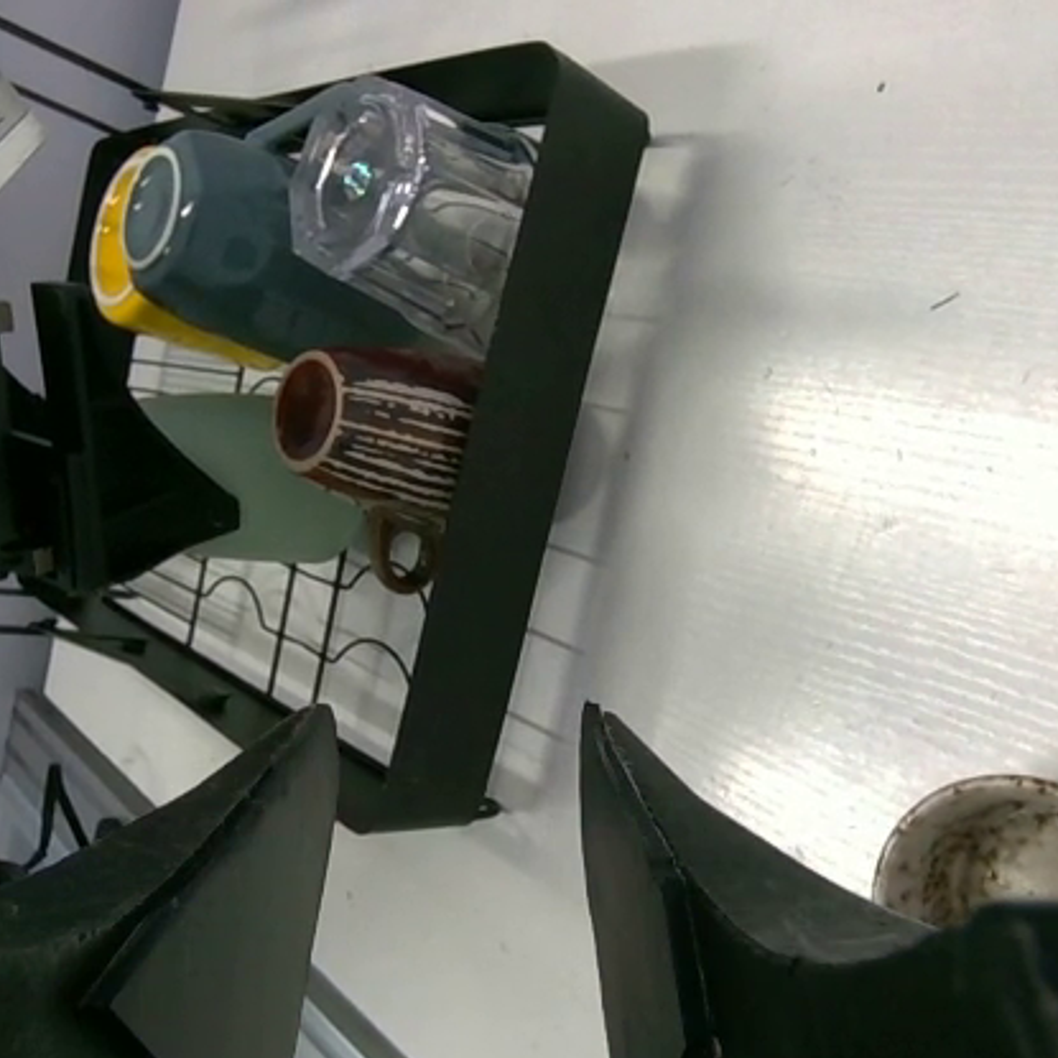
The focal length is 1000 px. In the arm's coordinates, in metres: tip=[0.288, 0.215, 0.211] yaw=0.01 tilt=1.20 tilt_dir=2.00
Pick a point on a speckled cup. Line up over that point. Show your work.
Speckled cup: at (987, 840)
Spot straight below the gripper: (978, 739)
Offset right in the picture ≈ 0.003 m
Offset up in the picture ≈ -0.028 m
Picture right, in the arm's axes = (cos(yaw), sin(yaw)) = (cos(0.01), sin(0.01)) = (1.000, 0.010)
Picture up, in the arm's axes = (-sin(yaw), cos(yaw)) = (-0.010, 1.000)
Move = offset right × picture right + offset up × picture up = 0.003 × (1.000, 0.010) + (-0.028) × (-0.010, 1.000) = (0.003, -0.028) m
Target = tip + move = (0.288, 0.215) + (0.003, -0.028) = (0.291, 0.187) m
Length of the move = √(0.003² + (-0.028)²) = 0.028 m
Lined up to begin with (within 0.02 m)? 0.028 ≥ 0.02, so no
